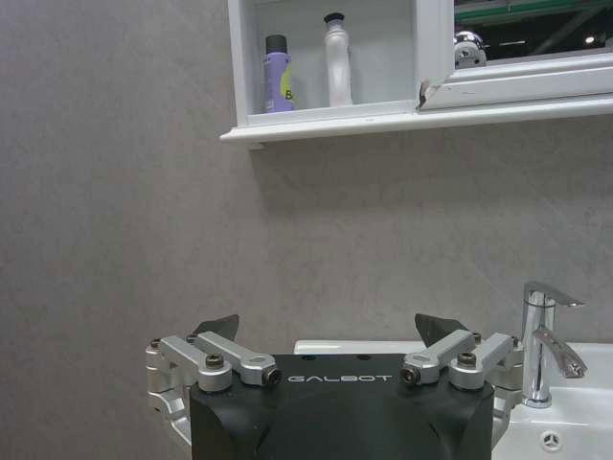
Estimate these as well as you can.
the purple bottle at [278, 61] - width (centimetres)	3.9
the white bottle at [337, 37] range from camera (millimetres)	583
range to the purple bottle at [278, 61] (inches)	23.1
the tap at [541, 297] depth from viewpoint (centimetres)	54.1
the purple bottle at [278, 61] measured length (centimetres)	11.9
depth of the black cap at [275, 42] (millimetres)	586
